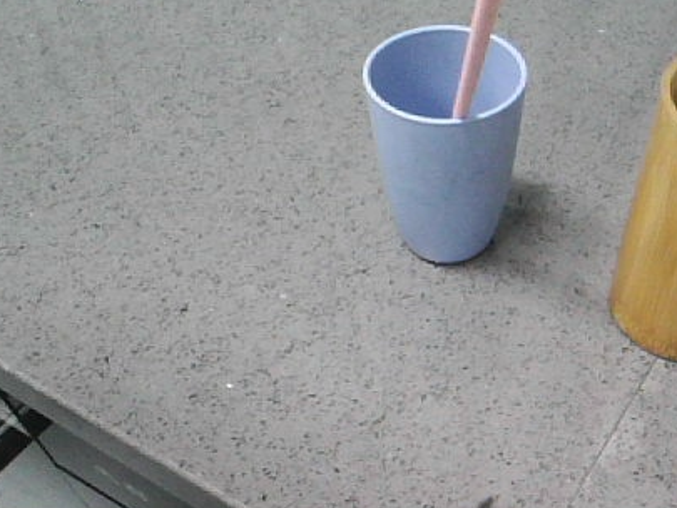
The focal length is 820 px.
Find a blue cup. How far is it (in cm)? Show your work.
Location: (448, 167)
Opposite edges: (381, 155), (519, 130)
Apparent size = √((519 - 381)² + (155 - 130)²) = 140 px
Physical size ≈ 6.9 cm
Depth = focal length × physical size / apparent size = 820 × 6.9 / 140 = 40.4 cm
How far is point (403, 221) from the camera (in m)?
0.447
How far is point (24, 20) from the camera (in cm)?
61.0
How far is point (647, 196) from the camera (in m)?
0.371
